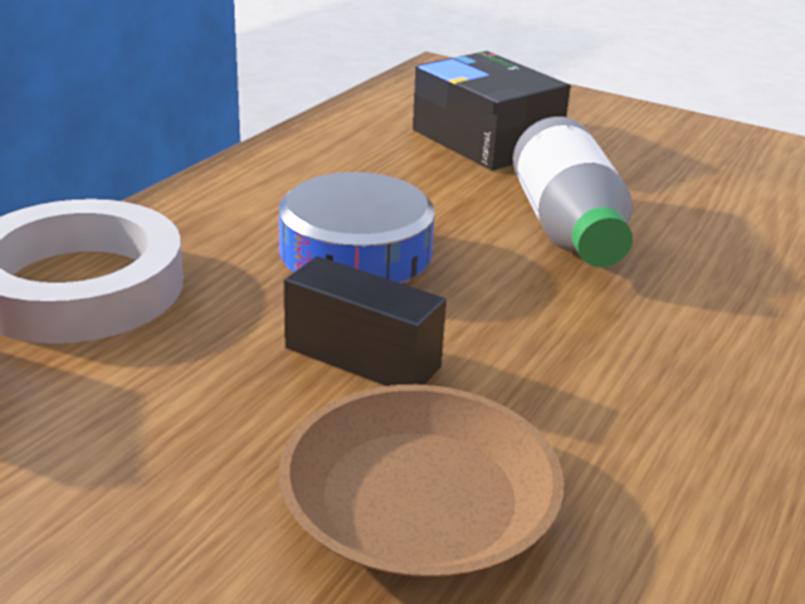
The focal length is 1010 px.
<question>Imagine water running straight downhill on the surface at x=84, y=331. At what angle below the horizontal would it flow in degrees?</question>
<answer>90°.</answer>
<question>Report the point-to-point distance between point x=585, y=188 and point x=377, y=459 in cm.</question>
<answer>21.7 centimetres.</answer>
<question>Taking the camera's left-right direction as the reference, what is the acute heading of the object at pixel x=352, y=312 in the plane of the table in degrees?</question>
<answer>30°.</answer>
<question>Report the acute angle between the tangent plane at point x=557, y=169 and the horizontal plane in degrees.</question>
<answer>39°.</answer>
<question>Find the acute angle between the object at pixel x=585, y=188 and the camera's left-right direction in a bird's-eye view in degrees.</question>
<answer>84°.</answer>
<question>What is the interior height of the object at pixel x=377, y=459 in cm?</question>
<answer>1.3 centimetres.</answer>
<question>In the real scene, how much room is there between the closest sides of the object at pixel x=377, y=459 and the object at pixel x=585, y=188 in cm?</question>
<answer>14.1 centimetres.</answer>
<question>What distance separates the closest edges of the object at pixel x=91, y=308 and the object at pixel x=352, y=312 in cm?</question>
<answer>7.1 centimetres.</answer>
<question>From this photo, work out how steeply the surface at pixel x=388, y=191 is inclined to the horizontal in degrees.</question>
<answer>0°.</answer>
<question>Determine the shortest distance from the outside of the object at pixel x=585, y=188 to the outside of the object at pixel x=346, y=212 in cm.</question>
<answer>6.2 centimetres.</answer>
